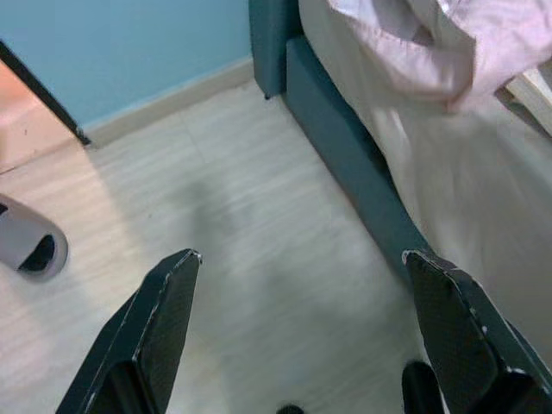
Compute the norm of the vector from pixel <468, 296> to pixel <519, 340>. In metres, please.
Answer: 0.013
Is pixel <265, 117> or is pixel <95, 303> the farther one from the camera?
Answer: pixel <265, 117>
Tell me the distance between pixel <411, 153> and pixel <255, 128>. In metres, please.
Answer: 0.482
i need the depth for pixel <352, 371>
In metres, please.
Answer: 0.712
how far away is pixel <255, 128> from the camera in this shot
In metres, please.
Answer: 0.871
